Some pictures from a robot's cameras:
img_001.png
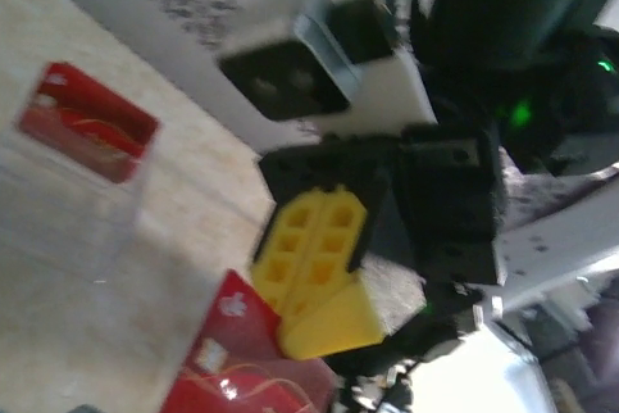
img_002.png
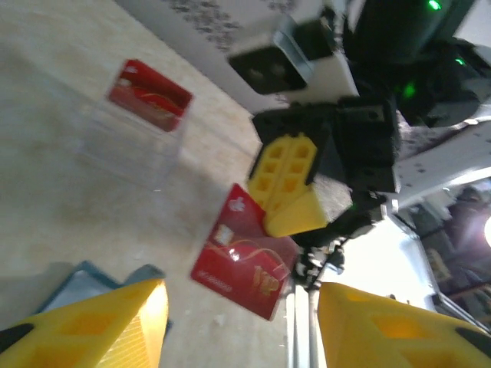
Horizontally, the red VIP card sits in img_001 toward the left.
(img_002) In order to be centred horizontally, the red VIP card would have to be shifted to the right.
